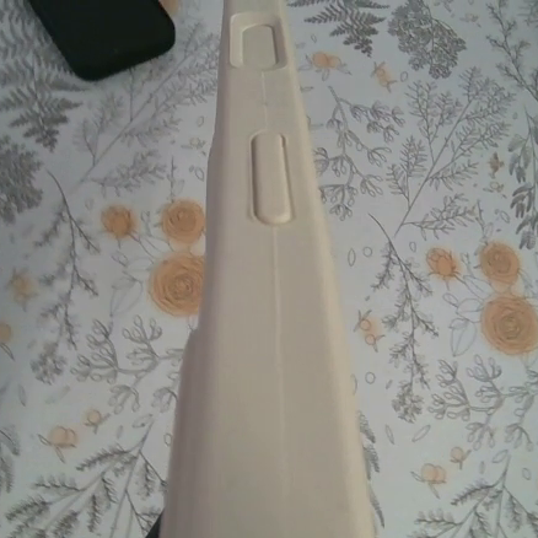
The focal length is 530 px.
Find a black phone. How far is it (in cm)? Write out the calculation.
Pixel: (111, 33)
Endpoints: (53, 40), (175, 40)
Size in the image = 175 - 53 = 122 px
True size ~ 7.9 cm
Distance = focal length * true size / size in the image = 530 * 7.9 / 122 = 34.3 cm
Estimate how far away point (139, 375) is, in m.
0.294
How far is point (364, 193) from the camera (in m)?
0.346
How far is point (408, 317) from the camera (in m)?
0.323
